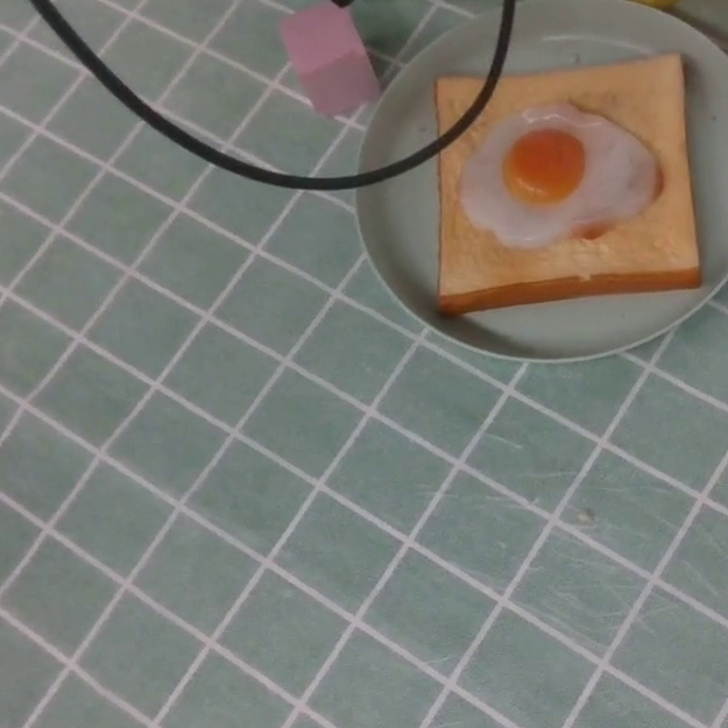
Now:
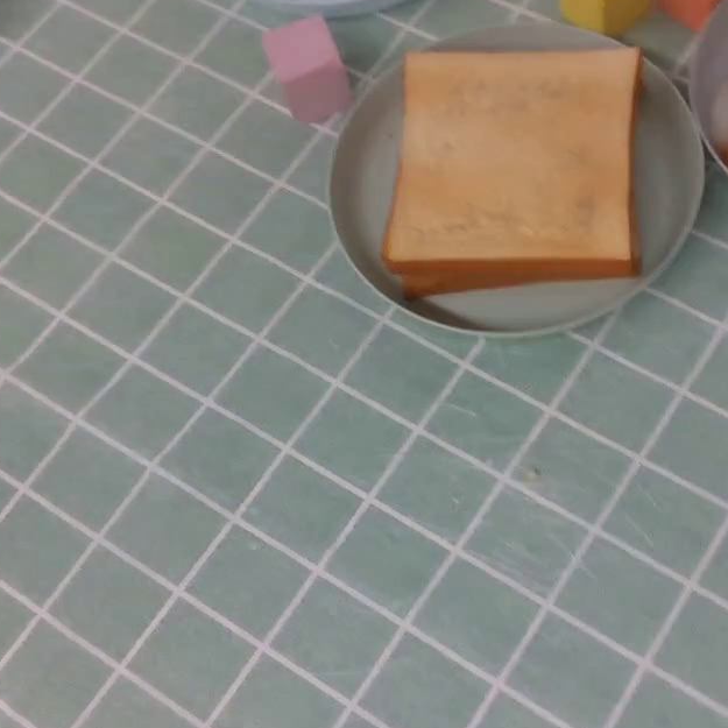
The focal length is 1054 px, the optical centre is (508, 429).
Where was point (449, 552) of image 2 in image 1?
[495, 603]
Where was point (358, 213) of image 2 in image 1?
[390, 219]
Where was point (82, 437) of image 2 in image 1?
[106, 473]
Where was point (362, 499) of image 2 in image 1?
[402, 542]
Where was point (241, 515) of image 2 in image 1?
[274, 559]
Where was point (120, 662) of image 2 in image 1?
[153, 719]
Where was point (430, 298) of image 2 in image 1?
[469, 315]
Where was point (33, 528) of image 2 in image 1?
[59, 572]
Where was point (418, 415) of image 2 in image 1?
[459, 447]
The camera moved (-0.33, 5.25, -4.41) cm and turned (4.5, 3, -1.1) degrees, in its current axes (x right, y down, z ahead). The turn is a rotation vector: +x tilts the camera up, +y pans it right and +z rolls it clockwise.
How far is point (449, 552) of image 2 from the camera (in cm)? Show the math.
Match in image 1: (495, 603)
Lens distortion: small
Without the rotation = (495, 603) rotated by (-4.5, -3, 1.1) degrees = (435, 689)
Shift in y = 689 - 552 = 137 px
Pixels from centre = 689 - 429 = 260 px
Depth = (focal length · move down - pixels from centre · move ahead) / shift = (1054 · 5.25 - 260 · (-4.41)) / 137 = (5533.5 - (-1146.6)) / 137 = 6680.1 / 137 = 48.8 cm
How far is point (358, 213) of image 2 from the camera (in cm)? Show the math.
Match in image 1: (390, 219)
Lens distortion: small
Without the rotation = (390, 219) rotated by (-4.5, -3, 1.1) degrees = (339, 300)
Shift in y = 300 - 213 = 87 px
Pixels from centre = 300 - 429 = -129 px
Depth = (focal length · move down - pixels from centre · move ahead) / shift = (1054 · 5.25 - (-129) · (-4.41)) / 87 = (5533.5 - 568.89) / 87 = 4964.61 / 87 = 57.1 cm
